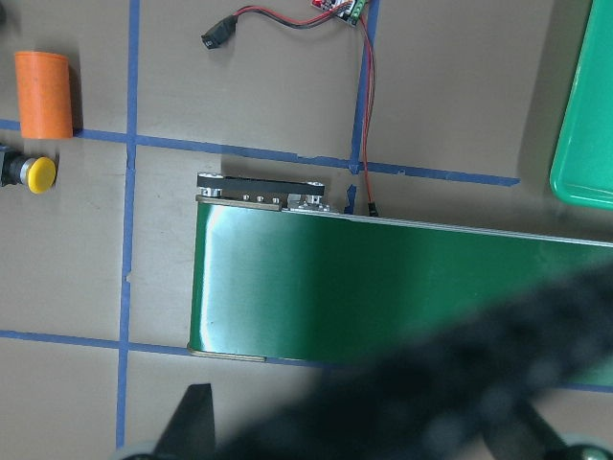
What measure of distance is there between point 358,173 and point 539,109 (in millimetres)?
206

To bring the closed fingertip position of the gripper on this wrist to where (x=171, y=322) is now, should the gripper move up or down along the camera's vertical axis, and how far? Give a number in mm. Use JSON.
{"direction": "down", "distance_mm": 48}

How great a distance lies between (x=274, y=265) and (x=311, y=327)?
73 mm

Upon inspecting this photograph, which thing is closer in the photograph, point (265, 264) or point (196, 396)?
point (196, 396)

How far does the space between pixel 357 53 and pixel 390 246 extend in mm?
204

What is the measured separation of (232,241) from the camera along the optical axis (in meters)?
0.421

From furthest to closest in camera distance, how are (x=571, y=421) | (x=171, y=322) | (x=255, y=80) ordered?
(x=571, y=421), (x=171, y=322), (x=255, y=80)

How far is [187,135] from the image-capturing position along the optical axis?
0.472m

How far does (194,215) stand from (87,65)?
0.187 metres

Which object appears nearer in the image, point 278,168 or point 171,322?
point 278,168

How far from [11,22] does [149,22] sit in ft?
0.468

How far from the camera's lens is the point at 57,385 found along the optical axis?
52.8cm

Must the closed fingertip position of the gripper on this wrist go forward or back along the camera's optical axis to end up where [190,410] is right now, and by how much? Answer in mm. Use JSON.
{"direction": "back", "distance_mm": 34}

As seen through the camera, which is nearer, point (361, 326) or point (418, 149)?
point (361, 326)

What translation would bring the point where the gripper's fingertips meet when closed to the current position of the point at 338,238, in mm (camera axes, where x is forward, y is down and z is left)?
(263, -51, -16)

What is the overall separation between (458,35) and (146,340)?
48.0cm

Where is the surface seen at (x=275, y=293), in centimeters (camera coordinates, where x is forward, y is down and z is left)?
(43.3, 6.0, 3.3)

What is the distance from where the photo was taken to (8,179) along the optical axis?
45.8cm

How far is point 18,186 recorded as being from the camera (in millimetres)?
482

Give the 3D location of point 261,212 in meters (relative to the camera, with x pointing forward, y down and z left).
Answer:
(0.417, -0.018, 0.044)

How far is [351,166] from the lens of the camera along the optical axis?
0.482 m

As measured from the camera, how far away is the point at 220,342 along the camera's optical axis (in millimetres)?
441

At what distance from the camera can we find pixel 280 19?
0.450 m

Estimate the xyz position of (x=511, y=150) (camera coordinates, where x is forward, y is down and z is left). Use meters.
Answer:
(0.485, -0.088, -0.222)

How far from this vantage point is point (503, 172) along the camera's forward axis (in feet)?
1.607

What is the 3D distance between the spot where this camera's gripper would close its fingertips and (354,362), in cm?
30.0

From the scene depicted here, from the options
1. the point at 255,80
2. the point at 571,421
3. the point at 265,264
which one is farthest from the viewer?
the point at 571,421
